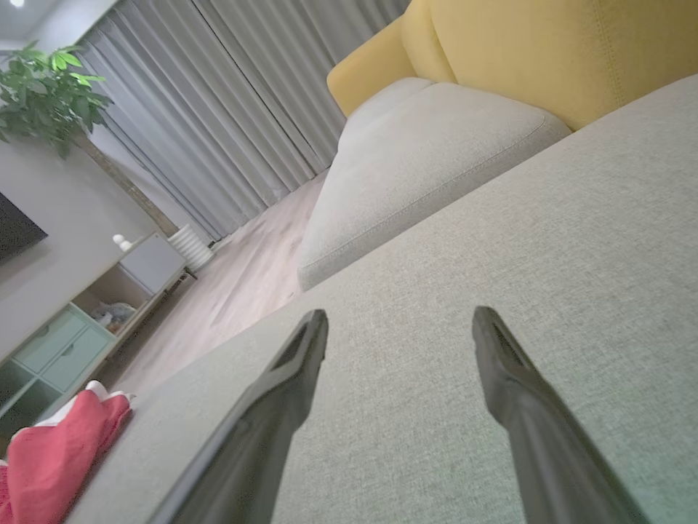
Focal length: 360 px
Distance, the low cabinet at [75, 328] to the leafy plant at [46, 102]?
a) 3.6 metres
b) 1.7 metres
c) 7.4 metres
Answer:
b
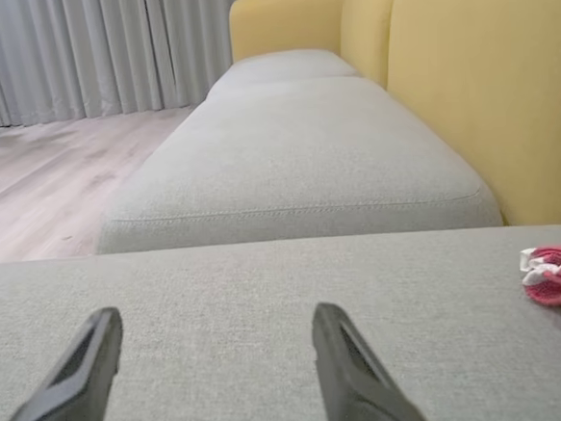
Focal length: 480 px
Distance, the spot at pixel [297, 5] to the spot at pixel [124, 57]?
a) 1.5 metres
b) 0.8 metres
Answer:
a
